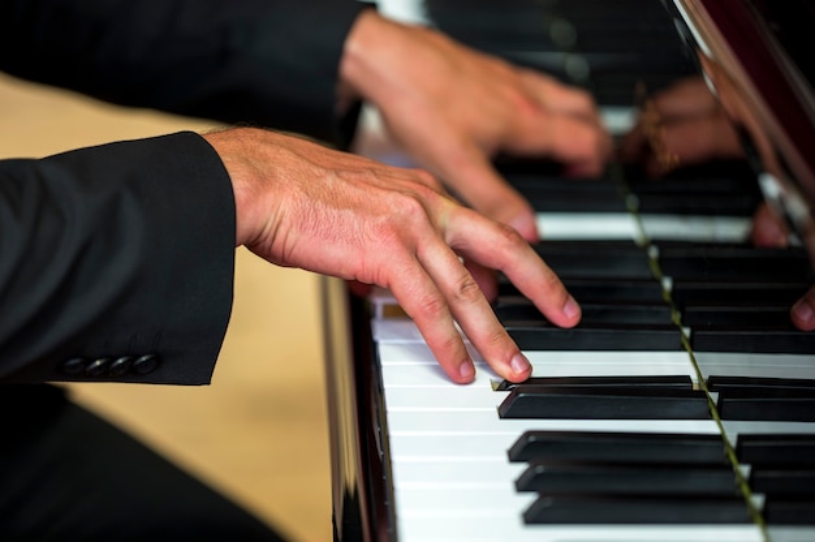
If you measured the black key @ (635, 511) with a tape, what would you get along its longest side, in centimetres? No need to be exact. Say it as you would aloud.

nine centimetres

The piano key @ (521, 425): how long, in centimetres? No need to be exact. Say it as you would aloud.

fifteen centimetres

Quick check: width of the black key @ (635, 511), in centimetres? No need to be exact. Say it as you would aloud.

one centimetre

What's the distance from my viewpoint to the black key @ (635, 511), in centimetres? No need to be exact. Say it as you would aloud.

seventy-seven centimetres

